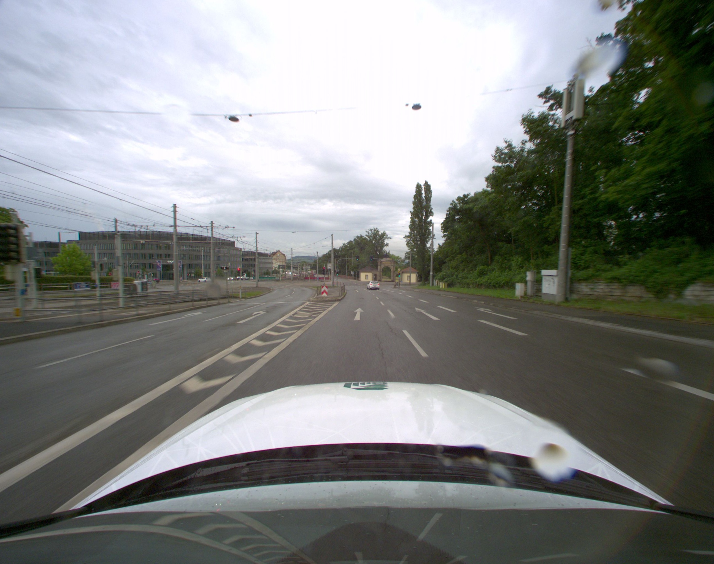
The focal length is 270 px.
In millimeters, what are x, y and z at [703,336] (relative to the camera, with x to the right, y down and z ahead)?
(8120, 1316, 6343)

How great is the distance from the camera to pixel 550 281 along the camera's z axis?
1622 cm

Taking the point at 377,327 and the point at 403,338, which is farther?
the point at 377,327

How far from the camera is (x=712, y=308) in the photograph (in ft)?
29.3

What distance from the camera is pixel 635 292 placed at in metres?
12.1

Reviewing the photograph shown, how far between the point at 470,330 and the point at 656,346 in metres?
3.97

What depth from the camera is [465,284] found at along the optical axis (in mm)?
31603

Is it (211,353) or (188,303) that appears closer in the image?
(211,353)

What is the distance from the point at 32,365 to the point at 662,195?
80.8 ft

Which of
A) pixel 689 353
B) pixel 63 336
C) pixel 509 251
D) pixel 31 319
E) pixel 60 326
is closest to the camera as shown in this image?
pixel 689 353

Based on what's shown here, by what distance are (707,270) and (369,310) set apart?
13.0 m

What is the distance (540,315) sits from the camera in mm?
11497

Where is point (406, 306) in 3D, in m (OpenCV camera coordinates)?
(2.75, 1.56, 16.44)

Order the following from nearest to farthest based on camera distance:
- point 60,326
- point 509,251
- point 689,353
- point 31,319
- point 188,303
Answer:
point 689,353 → point 60,326 → point 31,319 → point 188,303 → point 509,251

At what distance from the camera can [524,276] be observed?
20.2 meters

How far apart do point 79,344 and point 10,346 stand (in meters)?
1.76

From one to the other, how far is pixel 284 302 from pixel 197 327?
1083cm

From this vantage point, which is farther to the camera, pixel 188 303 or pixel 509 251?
pixel 509 251

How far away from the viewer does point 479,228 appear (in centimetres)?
3189

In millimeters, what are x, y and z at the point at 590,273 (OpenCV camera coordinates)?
(12360, -364, 14466)

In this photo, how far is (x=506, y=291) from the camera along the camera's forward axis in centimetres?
2166

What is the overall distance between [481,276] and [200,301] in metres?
27.1

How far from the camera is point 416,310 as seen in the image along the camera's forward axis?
13.9 meters
